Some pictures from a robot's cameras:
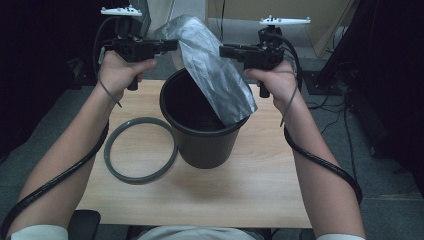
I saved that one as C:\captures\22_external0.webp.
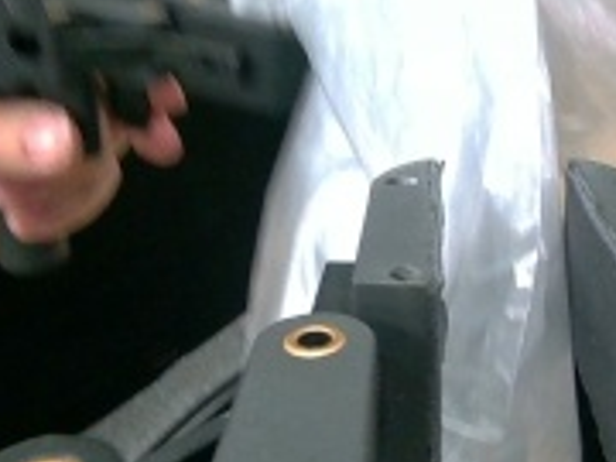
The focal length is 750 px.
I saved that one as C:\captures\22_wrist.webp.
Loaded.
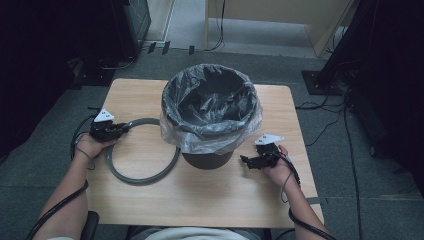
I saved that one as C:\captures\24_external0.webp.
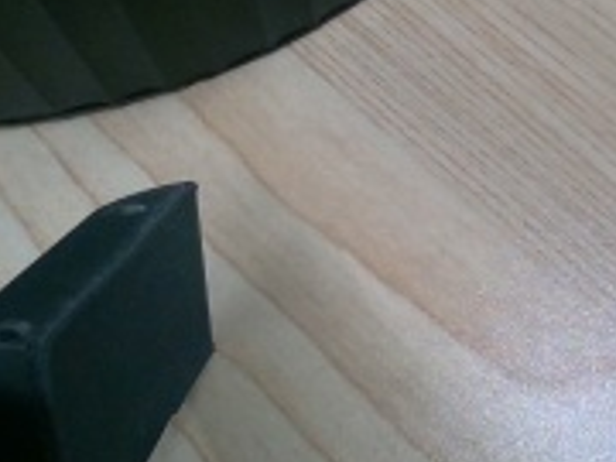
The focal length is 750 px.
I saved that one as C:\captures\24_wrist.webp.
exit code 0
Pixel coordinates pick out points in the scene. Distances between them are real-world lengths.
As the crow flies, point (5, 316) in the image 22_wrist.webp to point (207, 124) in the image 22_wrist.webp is 0.44 metres.
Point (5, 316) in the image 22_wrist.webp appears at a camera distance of 1.31 metres.
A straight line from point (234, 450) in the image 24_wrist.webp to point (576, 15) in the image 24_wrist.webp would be 0.09 metres long.
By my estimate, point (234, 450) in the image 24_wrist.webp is 0.10 metres from the camera.
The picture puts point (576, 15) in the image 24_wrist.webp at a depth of 0.12 metres.
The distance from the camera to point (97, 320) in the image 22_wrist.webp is 1.39 metres.
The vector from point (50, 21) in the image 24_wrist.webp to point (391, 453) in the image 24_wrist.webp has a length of 0.07 metres.
